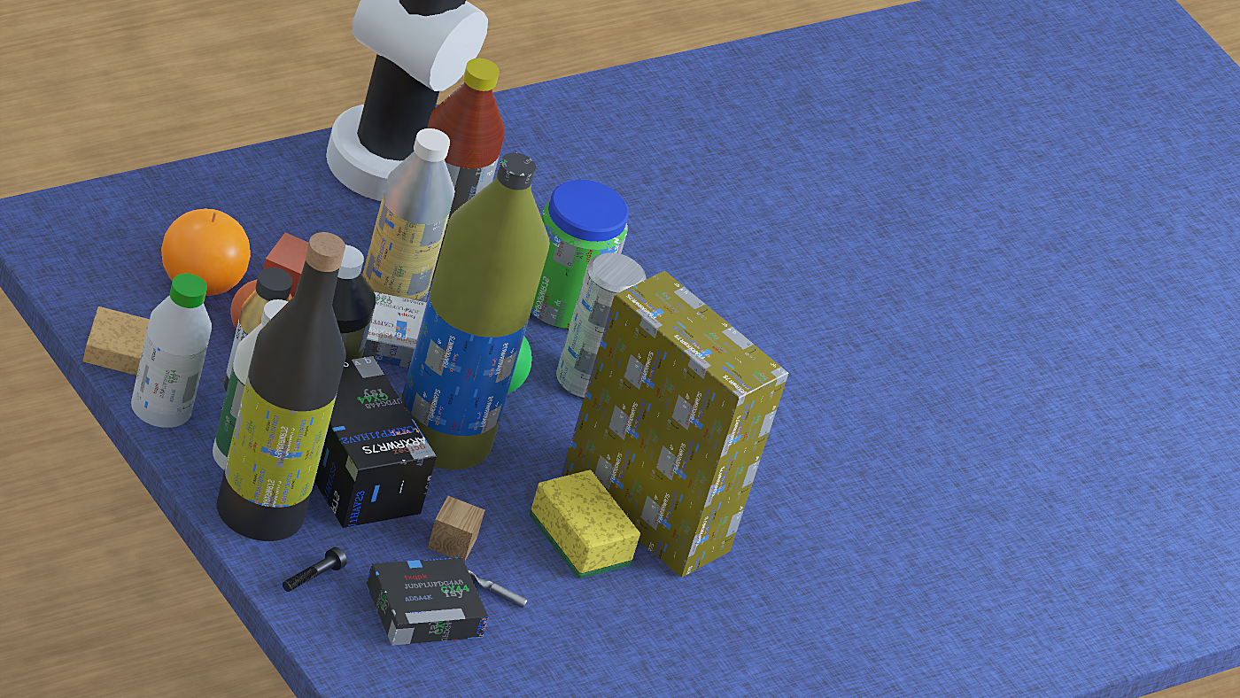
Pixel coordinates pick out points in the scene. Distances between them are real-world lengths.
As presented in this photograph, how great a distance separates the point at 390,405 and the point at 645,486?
23.0cm

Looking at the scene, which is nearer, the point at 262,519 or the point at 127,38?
the point at 262,519

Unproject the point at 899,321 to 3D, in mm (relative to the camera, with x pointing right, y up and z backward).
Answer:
(258, 25, -5055)

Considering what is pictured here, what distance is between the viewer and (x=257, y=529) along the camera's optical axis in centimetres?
463.0

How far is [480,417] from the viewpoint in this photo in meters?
4.73

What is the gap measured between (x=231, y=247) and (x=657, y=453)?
0.43m

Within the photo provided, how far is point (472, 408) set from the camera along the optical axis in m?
4.72

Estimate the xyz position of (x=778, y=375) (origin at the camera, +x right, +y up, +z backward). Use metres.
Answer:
(0.133, -0.022, -4.622)

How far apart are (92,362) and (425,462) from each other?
318 mm

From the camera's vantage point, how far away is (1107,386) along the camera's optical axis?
5.05 meters

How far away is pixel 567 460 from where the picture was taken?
4.78 meters

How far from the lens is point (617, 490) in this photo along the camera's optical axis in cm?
474.1

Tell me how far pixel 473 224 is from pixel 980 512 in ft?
1.88

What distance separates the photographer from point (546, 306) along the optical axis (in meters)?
4.92

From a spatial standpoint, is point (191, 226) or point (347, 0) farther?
point (347, 0)

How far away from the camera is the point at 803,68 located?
5.32m
